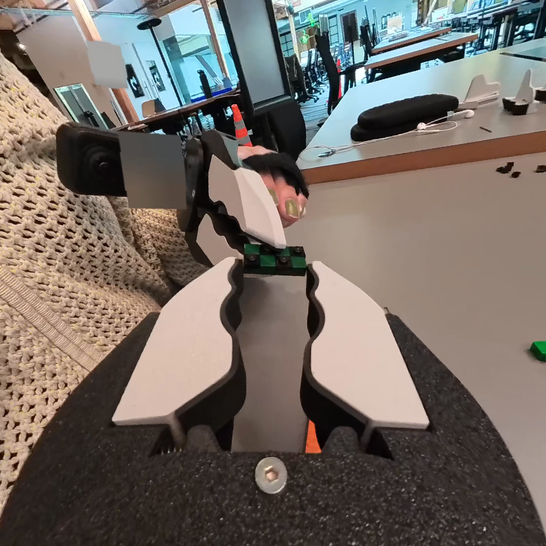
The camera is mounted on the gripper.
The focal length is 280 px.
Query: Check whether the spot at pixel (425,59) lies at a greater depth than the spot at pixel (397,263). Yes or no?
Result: Yes.
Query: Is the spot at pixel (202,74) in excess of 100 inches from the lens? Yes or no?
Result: Yes.
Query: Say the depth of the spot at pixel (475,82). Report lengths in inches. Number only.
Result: 21.9
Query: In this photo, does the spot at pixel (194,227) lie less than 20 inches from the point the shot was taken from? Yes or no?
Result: Yes.
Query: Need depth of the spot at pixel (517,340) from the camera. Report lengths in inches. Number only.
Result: 7.7
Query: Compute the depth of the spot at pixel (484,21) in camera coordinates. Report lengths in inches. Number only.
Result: 173.4
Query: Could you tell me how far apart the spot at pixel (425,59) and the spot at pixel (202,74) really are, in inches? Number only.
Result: 108.1
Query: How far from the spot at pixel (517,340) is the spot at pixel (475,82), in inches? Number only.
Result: 23.6
